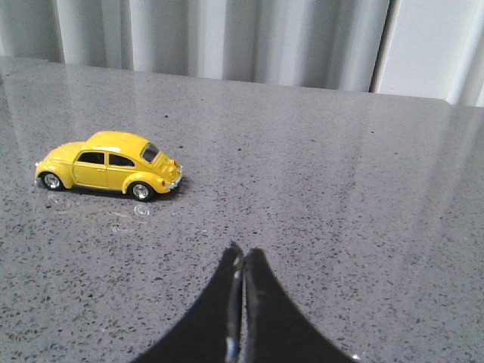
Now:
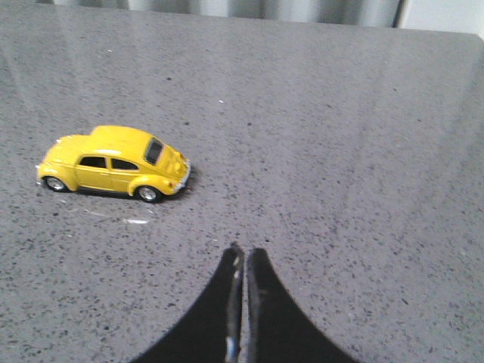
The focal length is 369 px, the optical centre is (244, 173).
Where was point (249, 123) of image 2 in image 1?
[239, 149]
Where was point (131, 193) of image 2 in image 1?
[124, 191]
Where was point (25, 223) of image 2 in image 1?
[17, 212]
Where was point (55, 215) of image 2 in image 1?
[48, 207]
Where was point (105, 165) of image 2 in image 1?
[103, 161]
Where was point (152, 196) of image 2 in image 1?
[145, 194]
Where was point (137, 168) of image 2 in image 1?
[133, 164]
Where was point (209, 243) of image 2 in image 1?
[198, 233]
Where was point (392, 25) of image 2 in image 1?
[368, 91]
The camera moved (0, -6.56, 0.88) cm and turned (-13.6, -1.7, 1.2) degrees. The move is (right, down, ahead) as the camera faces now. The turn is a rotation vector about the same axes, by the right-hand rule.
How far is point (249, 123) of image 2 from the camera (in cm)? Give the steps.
Same point in image 1: (239, 149)
Lens distortion: small
With the camera's turn undone = (239, 149) rotated by (13.6, 1.7, -1.2) degrees = (249, 58)
Shift in y = 58 - 123 = -65 px
Pixels from centre = 58 - 173 = -115 px
Depth = (focal length * move down - pixels from centre * move ahead) / shift = (369 * (-6.56) - (-115) * 0.88) / (-65) = (-2420.64 - (-101.2)) / (-65) = -2319.44 / (-65) = 35.7 cm
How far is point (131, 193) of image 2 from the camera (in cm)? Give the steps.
Same point in image 1: (124, 191)
Lens distortion: small
With the camera's turn undone = (124, 191) rotated by (13.6, 1.7, -1.2) degrees = (134, 105)
Shift in y = 105 - 193 = -88 px
Pixels from centre = 105 - 173 = -68 px
Depth = (focal length * move down - pixels from centre * move ahead) / shift = (369 * (-6.56) - (-68) * 0.88) / (-88) = (-2420.64 - (-59.84)) / (-88) = -2360.8 / (-88) = 26.8 cm
